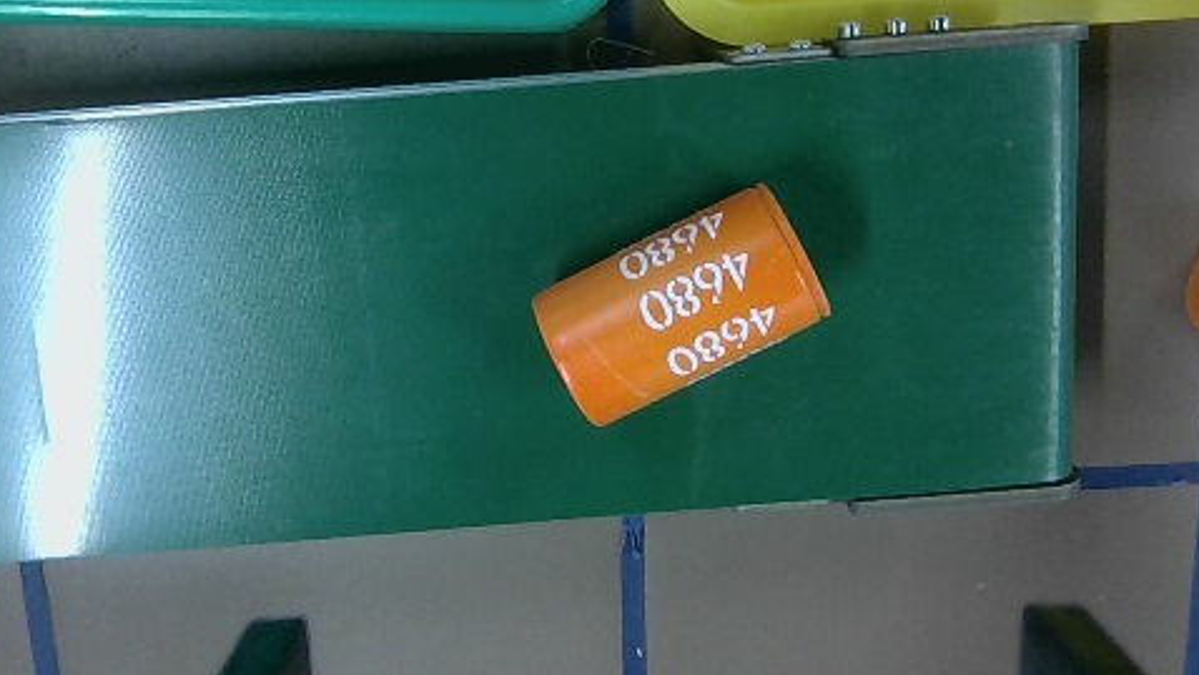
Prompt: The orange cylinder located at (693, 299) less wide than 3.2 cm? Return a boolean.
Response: false

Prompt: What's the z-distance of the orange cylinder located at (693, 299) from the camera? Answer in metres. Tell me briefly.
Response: The orange cylinder located at (693, 299) appears at a camera distance of 0.350 m.

